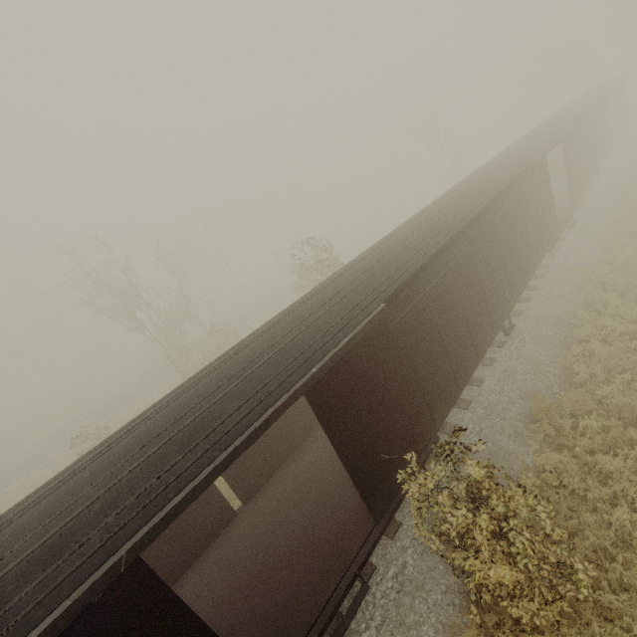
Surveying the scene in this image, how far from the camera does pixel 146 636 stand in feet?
11.8

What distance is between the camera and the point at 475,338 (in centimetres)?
895

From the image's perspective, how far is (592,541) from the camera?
19.4 feet

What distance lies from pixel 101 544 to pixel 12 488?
2475cm

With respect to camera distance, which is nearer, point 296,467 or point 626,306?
point 296,467

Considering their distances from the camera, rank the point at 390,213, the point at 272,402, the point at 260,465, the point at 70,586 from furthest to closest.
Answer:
1. the point at 390,213
2. the point at 260,465
3. the point at 272,402
4. the point at 70,586

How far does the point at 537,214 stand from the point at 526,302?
137 inches

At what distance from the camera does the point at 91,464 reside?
196 inches

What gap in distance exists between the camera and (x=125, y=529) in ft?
11.8

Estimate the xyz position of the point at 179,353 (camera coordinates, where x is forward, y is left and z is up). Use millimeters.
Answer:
(20000, 8719, -2219)

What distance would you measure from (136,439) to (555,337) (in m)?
12.2

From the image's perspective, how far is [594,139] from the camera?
19.8 m

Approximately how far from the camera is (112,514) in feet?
12.5

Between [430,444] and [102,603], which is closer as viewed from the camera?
[102,603]

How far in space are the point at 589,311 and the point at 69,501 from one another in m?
15.1

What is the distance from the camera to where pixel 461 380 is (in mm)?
8391

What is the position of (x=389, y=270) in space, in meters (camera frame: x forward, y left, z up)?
(7.50, -1.68, 1.14)

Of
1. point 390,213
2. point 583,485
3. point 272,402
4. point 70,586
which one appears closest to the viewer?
point 70,586

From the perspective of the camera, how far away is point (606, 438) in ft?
23.6

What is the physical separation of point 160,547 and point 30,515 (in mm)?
3310

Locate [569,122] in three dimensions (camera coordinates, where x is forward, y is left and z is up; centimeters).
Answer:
(1664, -1313, 1022)
